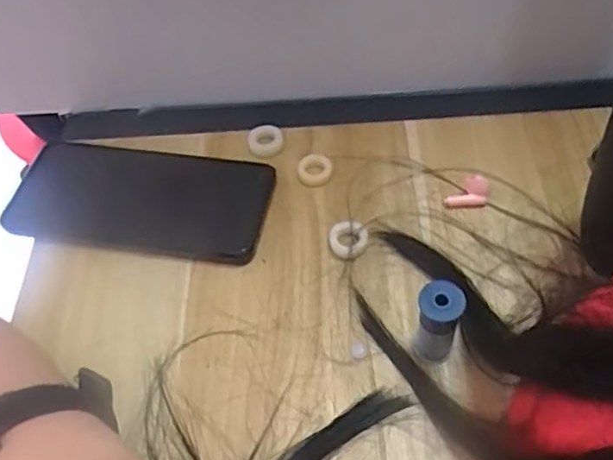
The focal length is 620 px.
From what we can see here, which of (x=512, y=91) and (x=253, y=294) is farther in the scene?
(x=512, y=91)

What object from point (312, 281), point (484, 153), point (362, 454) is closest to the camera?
point (362, 454)

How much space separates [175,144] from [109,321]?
0.14 m

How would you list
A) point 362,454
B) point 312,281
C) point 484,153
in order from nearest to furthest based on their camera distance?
point 362,454
point 312,281
point 484,153

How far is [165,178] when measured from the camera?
1.374ft

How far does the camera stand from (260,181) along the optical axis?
0.41 metres

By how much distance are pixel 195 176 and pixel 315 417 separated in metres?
0.18

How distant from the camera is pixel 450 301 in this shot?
29.5 centimetres

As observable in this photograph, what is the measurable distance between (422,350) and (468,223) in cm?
9.4

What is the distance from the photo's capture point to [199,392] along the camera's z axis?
1.080ft

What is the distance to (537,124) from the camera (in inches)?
16.79

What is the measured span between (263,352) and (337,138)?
0.17m

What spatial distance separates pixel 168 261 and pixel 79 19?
15.0 cm

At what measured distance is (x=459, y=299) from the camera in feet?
0.97

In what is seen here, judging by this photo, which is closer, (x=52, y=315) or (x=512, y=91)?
(x=52, y=315)

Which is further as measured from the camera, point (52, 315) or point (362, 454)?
point (52, 315)

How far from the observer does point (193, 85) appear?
0.44 meters

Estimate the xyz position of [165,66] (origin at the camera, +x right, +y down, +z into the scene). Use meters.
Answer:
(-0.092, -0.108, 0.417)

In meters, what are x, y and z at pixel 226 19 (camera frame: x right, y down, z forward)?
(-0.046, -0.122, 0.364)

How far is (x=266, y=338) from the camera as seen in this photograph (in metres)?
0.34

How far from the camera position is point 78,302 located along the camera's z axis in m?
0.37

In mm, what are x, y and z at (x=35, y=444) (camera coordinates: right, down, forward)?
(-97, 77, 229)

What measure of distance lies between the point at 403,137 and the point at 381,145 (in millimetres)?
18
